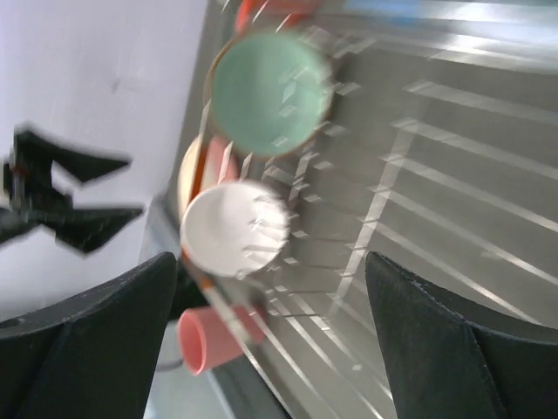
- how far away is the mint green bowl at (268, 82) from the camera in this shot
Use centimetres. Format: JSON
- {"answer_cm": 33.9}
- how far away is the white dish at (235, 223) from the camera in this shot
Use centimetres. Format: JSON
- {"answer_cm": 40.2}
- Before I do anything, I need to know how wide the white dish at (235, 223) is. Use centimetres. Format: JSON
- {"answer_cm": 11.9}
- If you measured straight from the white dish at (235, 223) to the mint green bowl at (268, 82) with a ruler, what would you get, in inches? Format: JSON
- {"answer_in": 6.3}
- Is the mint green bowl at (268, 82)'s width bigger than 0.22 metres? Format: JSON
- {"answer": false}
